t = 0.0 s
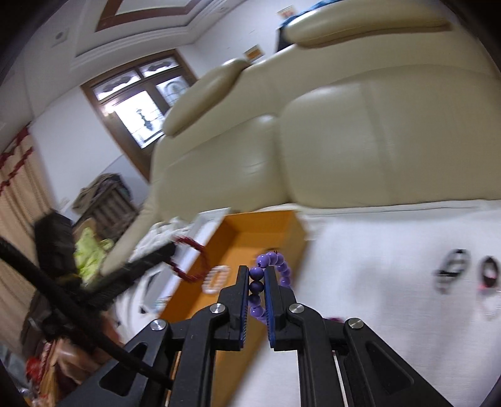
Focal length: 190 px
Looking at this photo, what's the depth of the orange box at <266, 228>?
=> 39 cm from the camera.
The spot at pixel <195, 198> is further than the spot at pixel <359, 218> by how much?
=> Around 33 cm deeper.
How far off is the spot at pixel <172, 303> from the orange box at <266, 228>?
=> Straight line: 25 cm.
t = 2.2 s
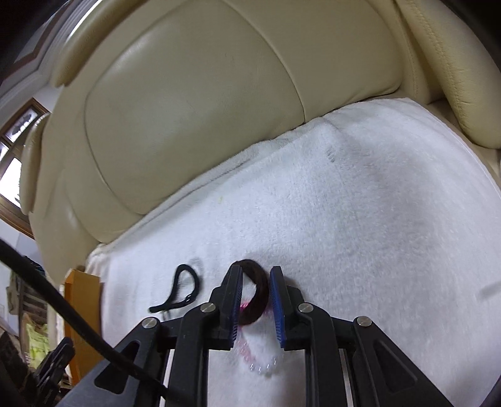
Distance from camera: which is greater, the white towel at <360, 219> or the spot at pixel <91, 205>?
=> The spot at pixel <91, 205> lies farther out.
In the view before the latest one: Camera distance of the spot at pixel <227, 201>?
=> Roughly 55 cm.
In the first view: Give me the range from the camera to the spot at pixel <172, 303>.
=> The spot at pixel <172, 303> sits about 34 cm away.
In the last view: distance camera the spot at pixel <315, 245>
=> The spot at pixel <315, 245> sits about 13 cm away.
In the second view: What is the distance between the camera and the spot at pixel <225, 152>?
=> The spot at pixel <225, 152> sits about 21 cm away.
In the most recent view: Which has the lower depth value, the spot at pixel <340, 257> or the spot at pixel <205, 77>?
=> The spot at pixel <340, 257> is closer to the camera.
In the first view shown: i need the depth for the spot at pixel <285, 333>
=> Maybe 7 cm.
